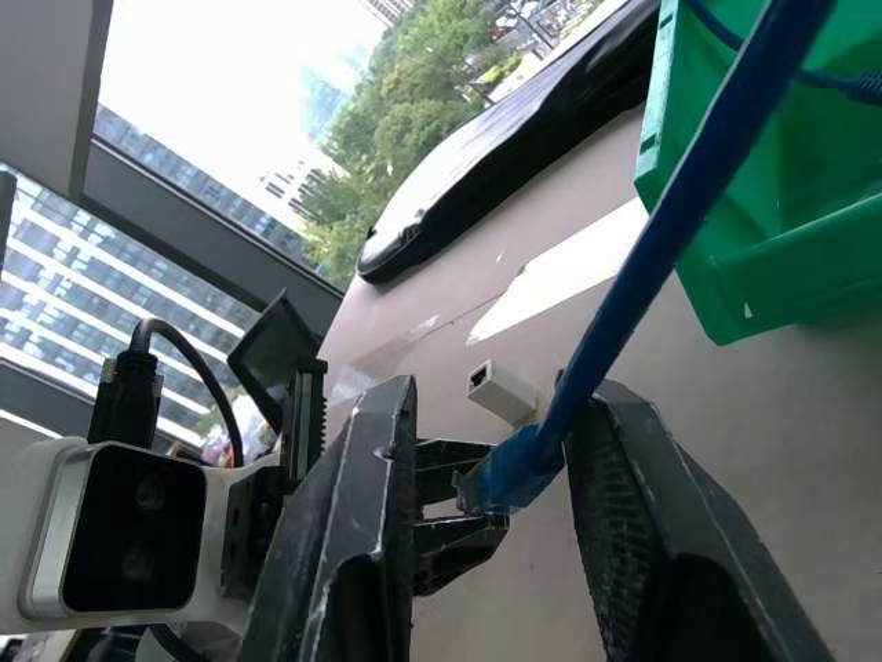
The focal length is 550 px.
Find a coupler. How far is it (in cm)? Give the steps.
Location: (502, 392)
Edge pixels: (492, 412), (515, 376)
Size in the image = √((515 − 492)² + (412 − 376)²) = 43 px
Actual size ≈ 2.3 cm
Depth = focal length × actual size ÷ size in the image = 550 × 2.3 ÷ 43 = 29.4 cm
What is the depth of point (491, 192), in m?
0.516
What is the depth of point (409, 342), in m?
0.487
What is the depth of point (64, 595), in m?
0.137
